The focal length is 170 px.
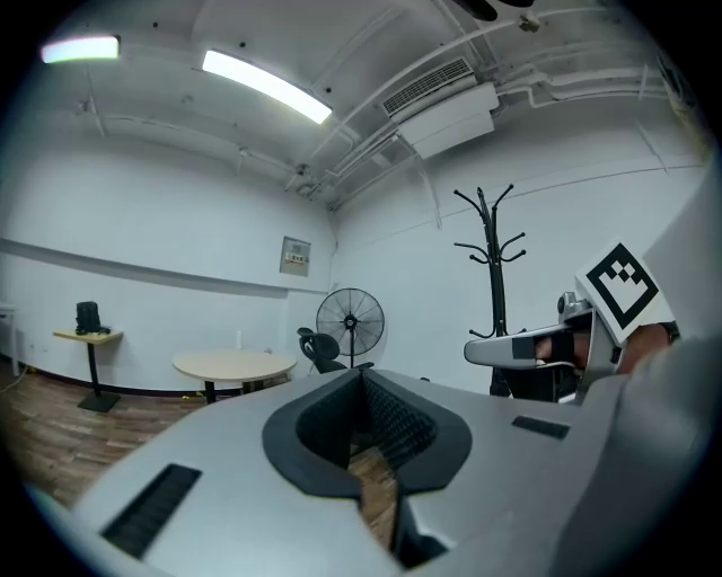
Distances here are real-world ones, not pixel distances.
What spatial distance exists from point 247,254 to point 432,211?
2.520 meters

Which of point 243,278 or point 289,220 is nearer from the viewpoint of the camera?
point 243,278

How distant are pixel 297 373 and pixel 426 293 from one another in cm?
233.7

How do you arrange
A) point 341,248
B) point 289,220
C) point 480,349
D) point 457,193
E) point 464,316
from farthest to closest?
point 341,248 → point 289,220 → point 464,316 → point 457,193 → point 480,349

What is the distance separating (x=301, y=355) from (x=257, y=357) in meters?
1.410

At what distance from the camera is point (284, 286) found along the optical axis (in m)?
2.493

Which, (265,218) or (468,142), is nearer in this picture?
(468,142)

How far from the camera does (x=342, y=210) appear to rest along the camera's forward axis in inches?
126.86

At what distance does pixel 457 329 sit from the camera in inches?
60.91

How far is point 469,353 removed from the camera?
14.9 centimetres

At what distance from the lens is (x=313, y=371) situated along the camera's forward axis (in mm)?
2692

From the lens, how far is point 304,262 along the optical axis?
2.748 metres

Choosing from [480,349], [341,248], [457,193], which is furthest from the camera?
[341,248]

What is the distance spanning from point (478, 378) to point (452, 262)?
1197mm

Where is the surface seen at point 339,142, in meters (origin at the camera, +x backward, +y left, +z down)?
(-1.961, 0.309, -2.033)

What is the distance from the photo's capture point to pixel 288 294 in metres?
2.555

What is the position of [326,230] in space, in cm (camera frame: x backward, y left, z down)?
(-311.1, 65.4, -107.5)

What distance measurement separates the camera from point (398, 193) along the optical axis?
7.509 ft

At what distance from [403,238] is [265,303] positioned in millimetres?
2156

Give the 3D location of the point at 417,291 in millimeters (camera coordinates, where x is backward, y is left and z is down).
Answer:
(-1919, -661, 52)

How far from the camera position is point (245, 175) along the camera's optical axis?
2061mm

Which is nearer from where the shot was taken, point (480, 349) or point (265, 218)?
point (480, 349)

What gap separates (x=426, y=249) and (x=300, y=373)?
8.750ft
